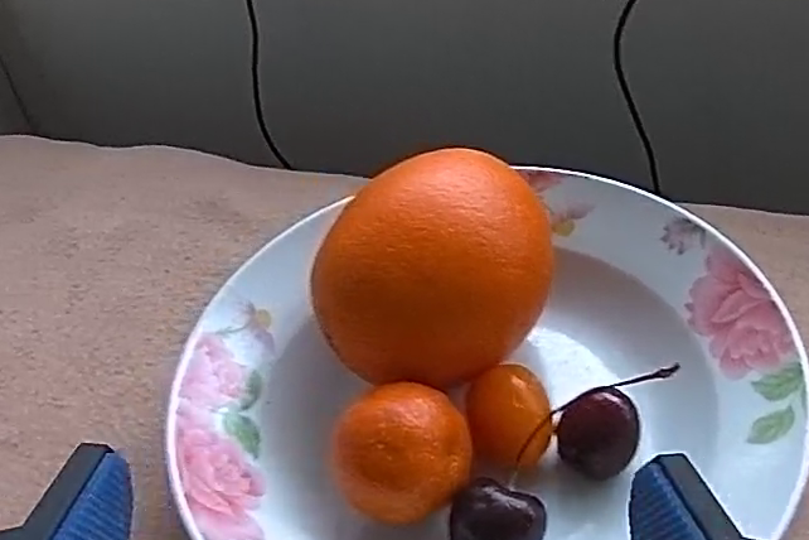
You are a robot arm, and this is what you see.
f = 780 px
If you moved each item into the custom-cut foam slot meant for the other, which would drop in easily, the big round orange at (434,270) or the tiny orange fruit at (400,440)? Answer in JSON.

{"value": "the tiny orange fruit"}

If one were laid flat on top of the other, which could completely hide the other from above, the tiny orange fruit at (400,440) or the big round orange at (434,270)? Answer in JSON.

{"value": "the big round orange"}

